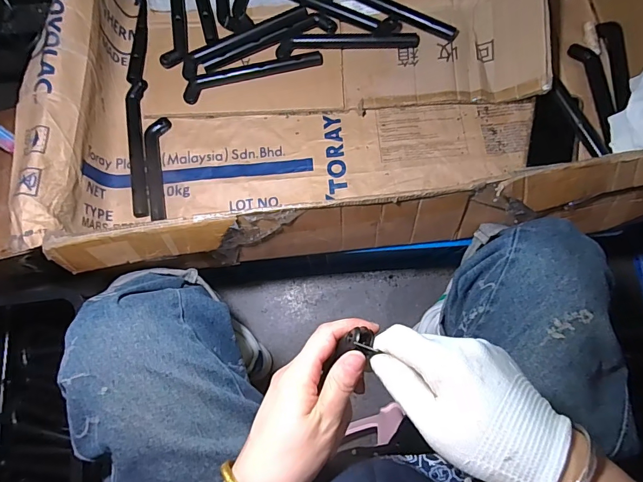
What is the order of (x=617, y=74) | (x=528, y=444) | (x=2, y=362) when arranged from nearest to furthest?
(x=528, y=444) < (x=617, y=74) < (x=2, y=362)

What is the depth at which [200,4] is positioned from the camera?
70.0cm

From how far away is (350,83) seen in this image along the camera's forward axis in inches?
27.43

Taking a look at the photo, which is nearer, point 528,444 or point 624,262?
point 528,444

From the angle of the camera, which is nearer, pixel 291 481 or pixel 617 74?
pixel 291 481

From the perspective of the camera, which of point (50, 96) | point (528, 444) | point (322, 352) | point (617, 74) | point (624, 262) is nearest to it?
point (528, 444)

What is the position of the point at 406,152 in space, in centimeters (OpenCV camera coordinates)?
(14.5, -15.1, 67.5)

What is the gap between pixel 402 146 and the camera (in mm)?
678

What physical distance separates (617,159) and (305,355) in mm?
479

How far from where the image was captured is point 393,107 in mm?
690

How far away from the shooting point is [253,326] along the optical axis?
33.18 inches

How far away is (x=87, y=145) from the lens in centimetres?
62.3

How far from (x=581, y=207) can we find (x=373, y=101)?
0.365m

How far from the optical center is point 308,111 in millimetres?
696

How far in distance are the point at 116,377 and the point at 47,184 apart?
32.6cm

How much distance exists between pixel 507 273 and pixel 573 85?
461mm

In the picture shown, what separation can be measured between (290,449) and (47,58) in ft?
2.045

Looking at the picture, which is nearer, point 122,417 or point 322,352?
point 322,352

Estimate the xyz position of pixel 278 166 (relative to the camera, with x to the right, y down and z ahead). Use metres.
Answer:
(-0.074, -0.128, 0.676)

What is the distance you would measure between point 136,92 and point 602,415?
79.9 cm

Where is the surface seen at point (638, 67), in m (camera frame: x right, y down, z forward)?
(0.506, -0.277, 0.631)

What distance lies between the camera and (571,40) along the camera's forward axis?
2.252ft

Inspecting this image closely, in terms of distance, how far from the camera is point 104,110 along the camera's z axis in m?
0.672
